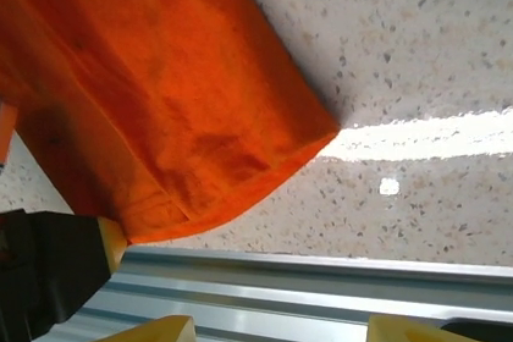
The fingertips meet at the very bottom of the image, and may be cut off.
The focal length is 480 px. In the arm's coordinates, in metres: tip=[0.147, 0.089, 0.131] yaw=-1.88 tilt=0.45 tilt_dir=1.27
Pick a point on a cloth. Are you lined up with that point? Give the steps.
Cloth: pixel (90, 3)
Spot straight below the gripper: (412, 120)
Offset right in the picture ~ -0.156 m
Offset up in the picture ~ 0.038 m
Picture right, in the arm's axes = (cos(yaw), sin(yaw)) = (cos(-1.88), sin(-1.88)) = (-0.304, -0.953)
Picture up, in the arm's axes = (-sin(yaw), cos(yaw)) = (0.953, -0.304)
Move = offset right * picture right + offset up * picture up = -0.156 * (-0.304, -0.953) + 0.038 * (0.953, -0.304) = (0.084, 0.137) m
New position = tip + move = (0.147, 0.089) + (0.084, 0.137) = (0.231, 0.226) m
Length of the move = sqrt(0.084**2 + 0.137**2) = 0.161 m
Lined up (within 0.02 m)? 0.161 >= 0.02, so no
